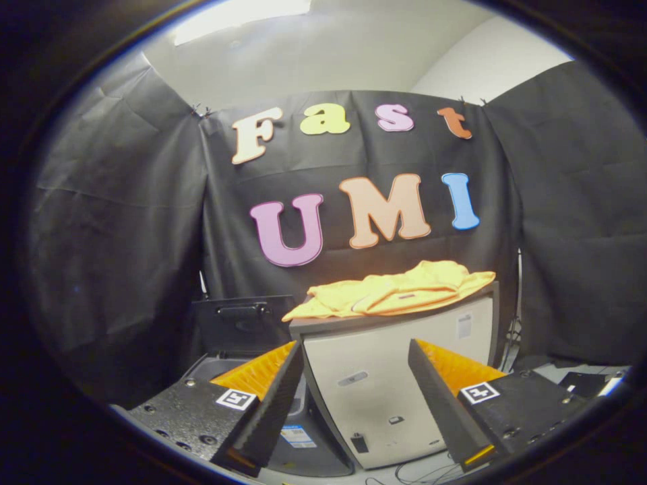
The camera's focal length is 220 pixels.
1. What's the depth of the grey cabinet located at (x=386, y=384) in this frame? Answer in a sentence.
From where the picture was taken, the grey cabinet located at (x=386, y=384) is about 0.306 meters away.
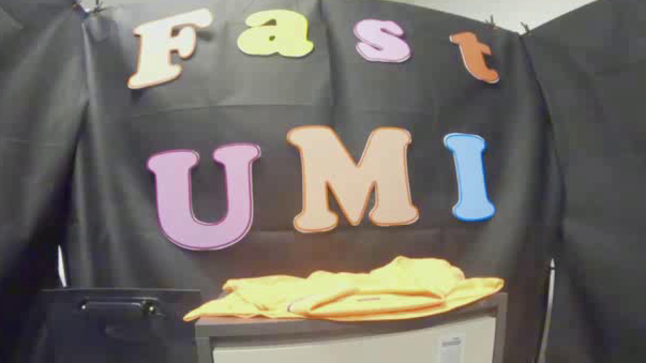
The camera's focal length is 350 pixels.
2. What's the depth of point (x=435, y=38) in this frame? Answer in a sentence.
From where the picture was taken, point (x=435, y=38) is about 1.100 meters away.
